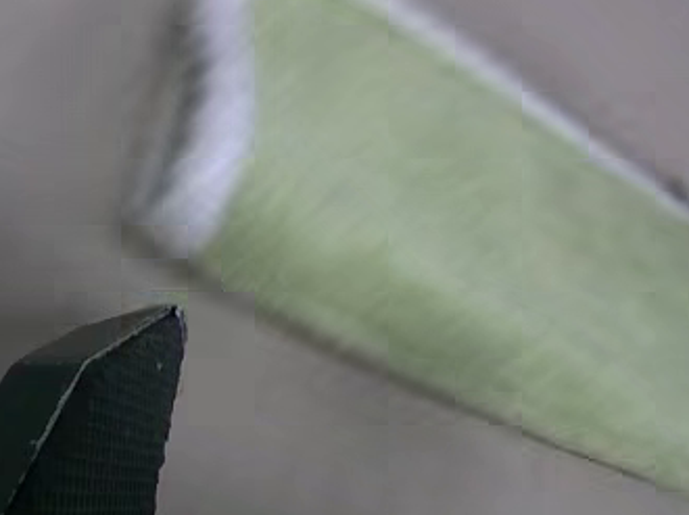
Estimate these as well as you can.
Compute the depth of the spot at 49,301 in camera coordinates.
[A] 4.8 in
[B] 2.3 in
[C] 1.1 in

[A] 4.8 in

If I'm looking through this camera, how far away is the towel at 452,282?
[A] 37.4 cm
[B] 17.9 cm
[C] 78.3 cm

[B] 17.9 cm

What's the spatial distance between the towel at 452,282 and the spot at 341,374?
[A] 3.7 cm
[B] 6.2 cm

[A] 3.7 cm

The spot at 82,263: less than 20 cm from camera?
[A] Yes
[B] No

[A] Yes

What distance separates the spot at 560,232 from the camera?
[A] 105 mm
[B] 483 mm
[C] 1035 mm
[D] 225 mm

[D] 225 mm

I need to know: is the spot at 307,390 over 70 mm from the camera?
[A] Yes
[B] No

[A] Yes

